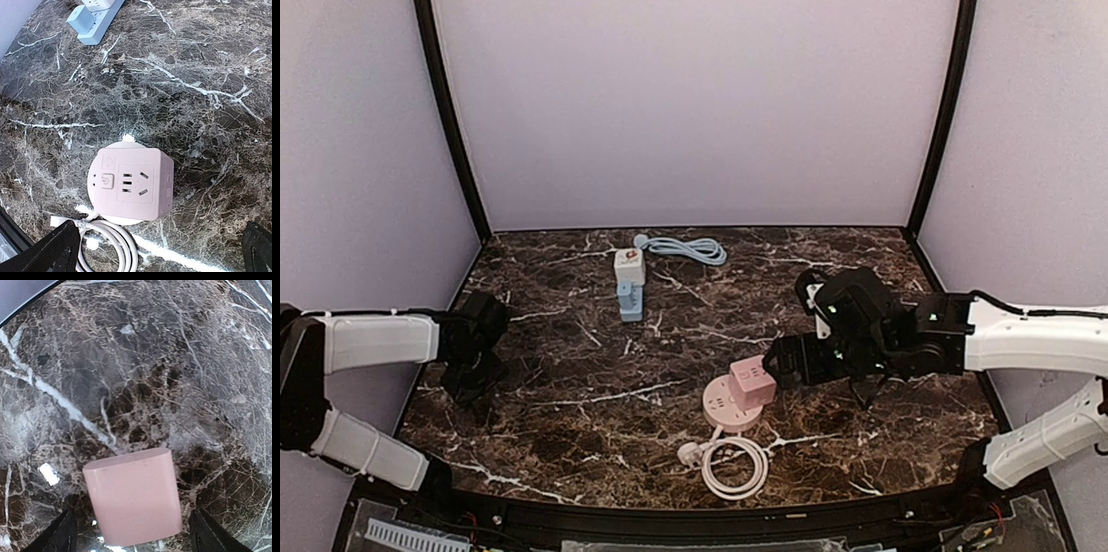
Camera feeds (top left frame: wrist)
- L/R offset to the pink cube socket at <133, 184> from the tips?
1. left: 0.02 m 2. right: 0.02 m
- 1
- Determine if the end effector, advanced 0.1 m along its pointing direction, would still be short of the pink cube socket at <133, 184>.
1. No 2. Yes
- 1
